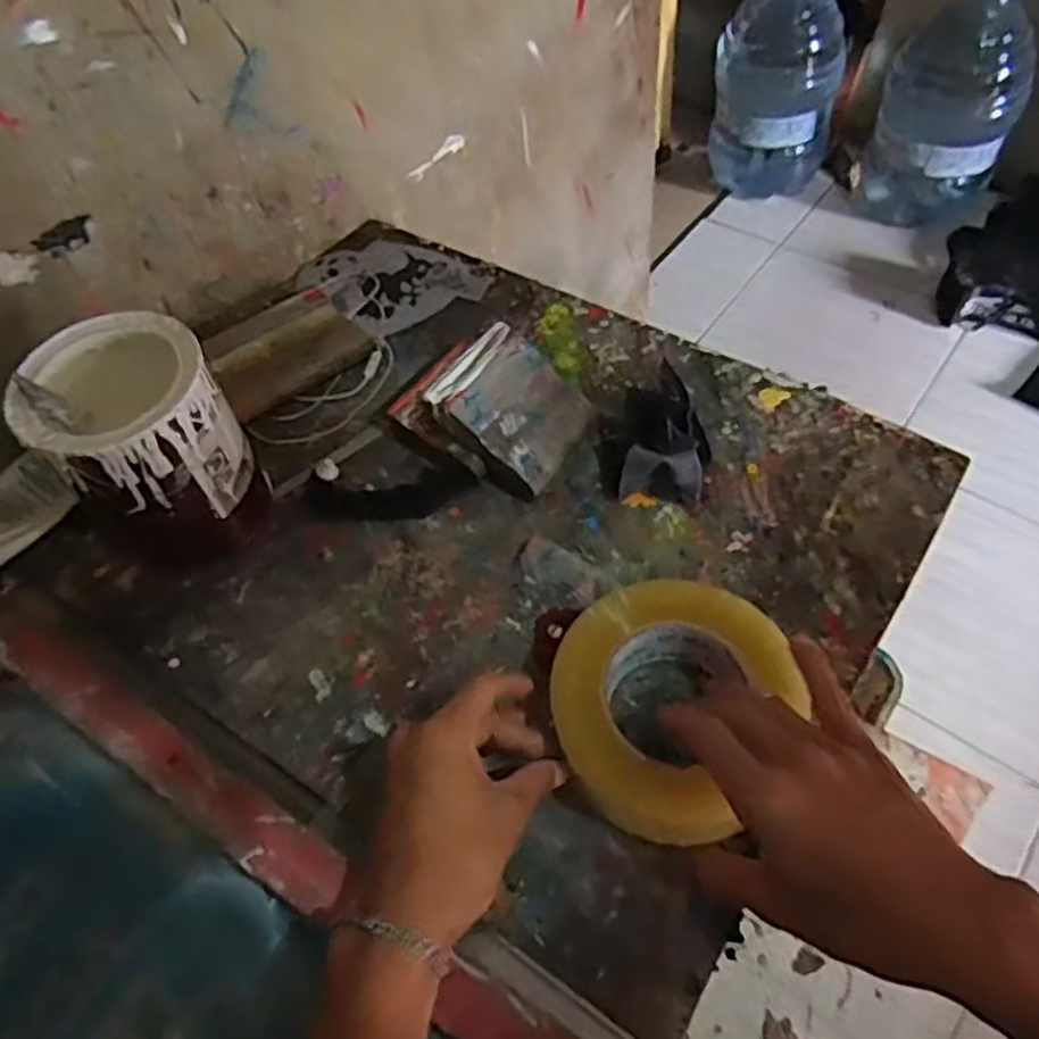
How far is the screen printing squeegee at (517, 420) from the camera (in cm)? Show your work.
Opposite edges: (454, 359), (563, 462)
Actual size ≈ 10.5 cm
Apparent size = sqrt((563 - 454)^2 + (462 - 359)^2) = 150 px
Focal length ≈ 800 px
Distance from the camera = focal length * actual size / apparent size = 800 * 10.5 / 150 = 56.0 cm
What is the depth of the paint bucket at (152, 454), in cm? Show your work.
Opposite edges: (73, 323), (198, 563)
Actual size ≈ 17.6 cm
Apparent size = sqrt((198 - 73)^2 + (563 - 323)^2) = 271 px
Distance from the camera = focal length * actual size / apparent size = 800 * 17.6 / 271 = 52.0 cm
